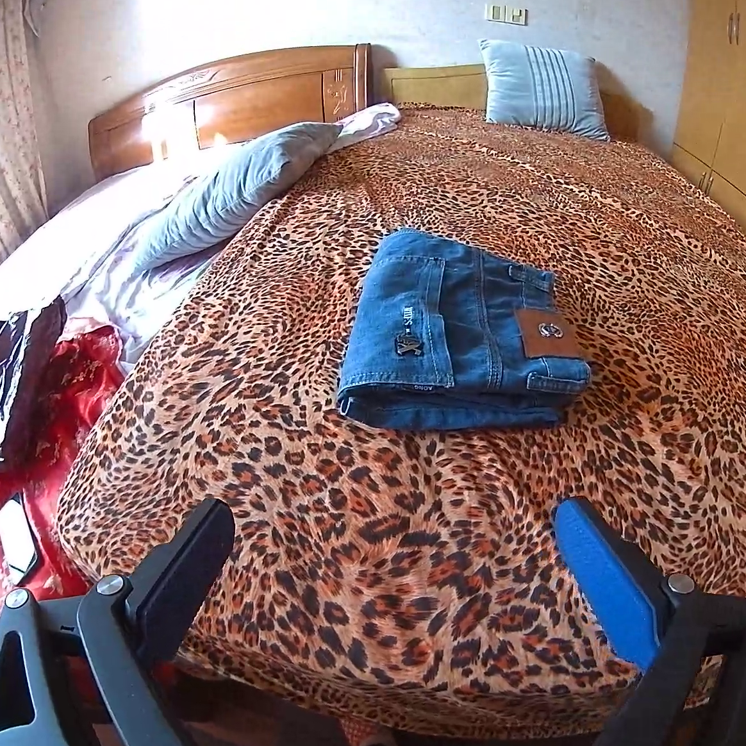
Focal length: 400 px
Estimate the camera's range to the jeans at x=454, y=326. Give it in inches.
13.4 in.

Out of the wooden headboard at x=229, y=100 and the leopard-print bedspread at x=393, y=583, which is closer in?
the leopard-print bedspread

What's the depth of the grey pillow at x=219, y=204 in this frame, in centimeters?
72.7 cm from the camera.

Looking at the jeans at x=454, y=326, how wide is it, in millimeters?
Roughly 214 mm.

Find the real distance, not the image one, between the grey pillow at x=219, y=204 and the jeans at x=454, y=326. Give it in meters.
roughly 0.669 m

